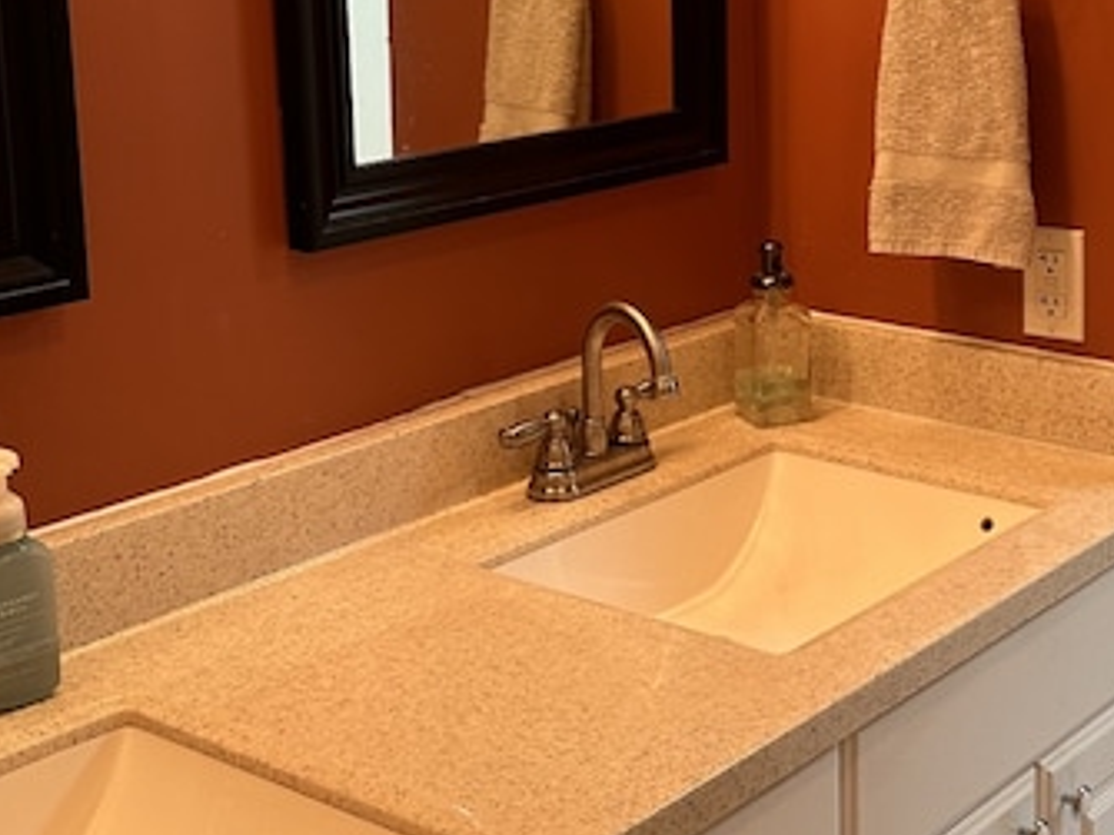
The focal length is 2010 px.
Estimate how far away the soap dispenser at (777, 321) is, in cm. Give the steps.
Edges: (773, 239), (773, 426)
True span ≈ 20.6 cm
Span in pixels = 426 - 239 = 187 px
Depth = focal length * true span / span in pixels = 2010 * 20.6 / 187 = 221.4 cm
